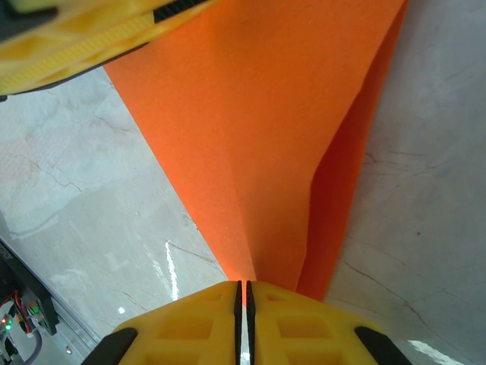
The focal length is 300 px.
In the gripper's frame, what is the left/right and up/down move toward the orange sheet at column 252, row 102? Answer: right: 2 millimetres, up: 58 millimetres
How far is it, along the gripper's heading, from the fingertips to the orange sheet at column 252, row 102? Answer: about 8 millimetres
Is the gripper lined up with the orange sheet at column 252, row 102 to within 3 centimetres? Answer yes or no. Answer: no
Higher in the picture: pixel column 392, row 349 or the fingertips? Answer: the fingertips
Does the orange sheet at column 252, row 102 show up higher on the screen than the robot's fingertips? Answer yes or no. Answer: yes
